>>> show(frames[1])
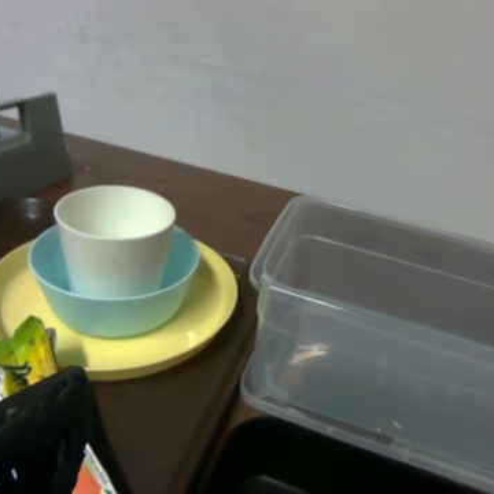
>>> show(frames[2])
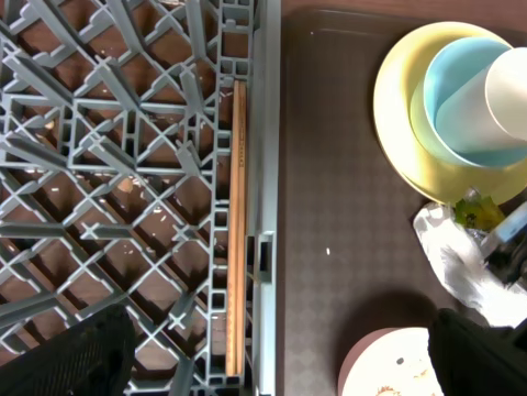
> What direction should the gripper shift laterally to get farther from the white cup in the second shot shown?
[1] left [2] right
1
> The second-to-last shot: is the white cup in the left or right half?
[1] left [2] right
1
